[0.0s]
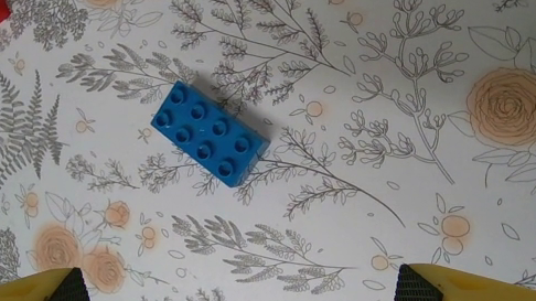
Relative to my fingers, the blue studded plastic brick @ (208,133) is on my left.
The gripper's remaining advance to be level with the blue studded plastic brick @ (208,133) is 150 mm.
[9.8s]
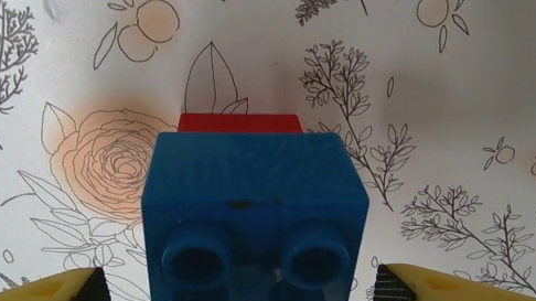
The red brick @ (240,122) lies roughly 41 mm from the fingertips.
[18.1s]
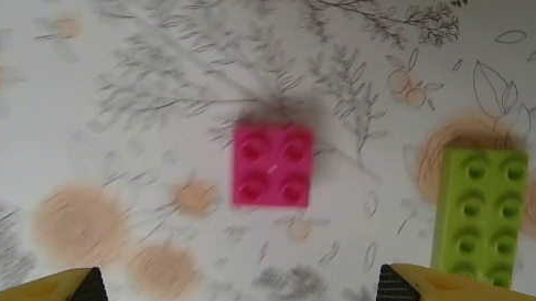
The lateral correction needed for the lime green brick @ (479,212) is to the right.
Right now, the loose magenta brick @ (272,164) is 78 mm from the gripper tips.
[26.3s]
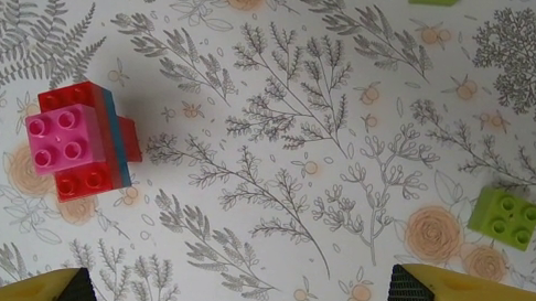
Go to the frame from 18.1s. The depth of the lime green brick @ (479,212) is 179 mm.
